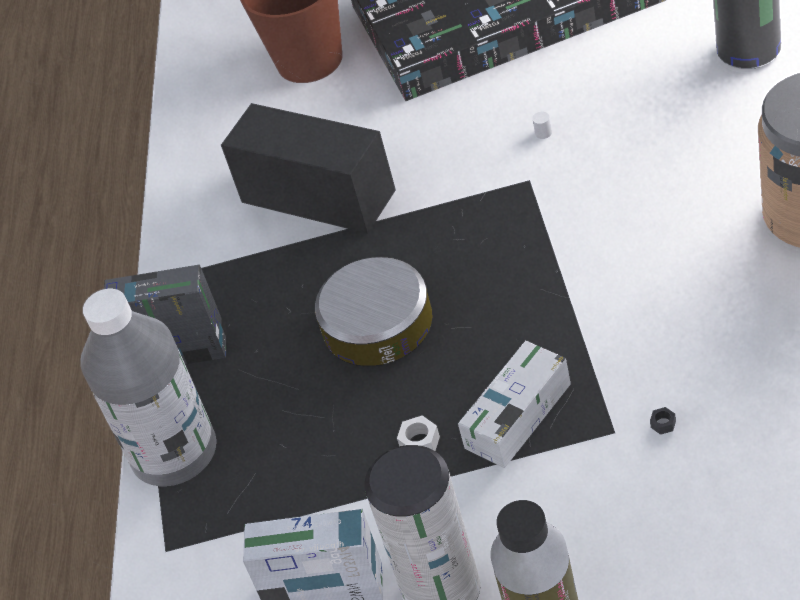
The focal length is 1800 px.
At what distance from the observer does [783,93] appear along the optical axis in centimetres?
129.6

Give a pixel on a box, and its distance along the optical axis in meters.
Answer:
[314, 558], 1.171 meters

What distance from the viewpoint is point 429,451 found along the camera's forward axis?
1117 millimetres

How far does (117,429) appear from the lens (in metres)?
1.27

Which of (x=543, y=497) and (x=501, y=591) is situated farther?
(x=543, y=497)

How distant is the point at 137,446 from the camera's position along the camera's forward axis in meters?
1.27

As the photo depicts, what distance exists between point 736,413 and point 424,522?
0.28 meters

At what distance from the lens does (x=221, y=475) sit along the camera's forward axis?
130.6cm

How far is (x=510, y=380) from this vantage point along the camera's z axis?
1273 mm

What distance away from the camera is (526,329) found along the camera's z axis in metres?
1.34

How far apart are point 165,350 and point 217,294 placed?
0.641ft

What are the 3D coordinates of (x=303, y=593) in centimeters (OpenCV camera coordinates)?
(-6.4, 19.6, 120.2)

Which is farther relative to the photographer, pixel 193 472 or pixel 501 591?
pixel 193 472

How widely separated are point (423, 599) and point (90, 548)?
4.320 ft

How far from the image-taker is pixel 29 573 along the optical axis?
7.864ft

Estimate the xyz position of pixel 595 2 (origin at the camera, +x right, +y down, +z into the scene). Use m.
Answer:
(0.166, -0.252, 1.528)

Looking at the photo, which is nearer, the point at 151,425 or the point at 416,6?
the point at 151,425

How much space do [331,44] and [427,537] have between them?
1.889 ft
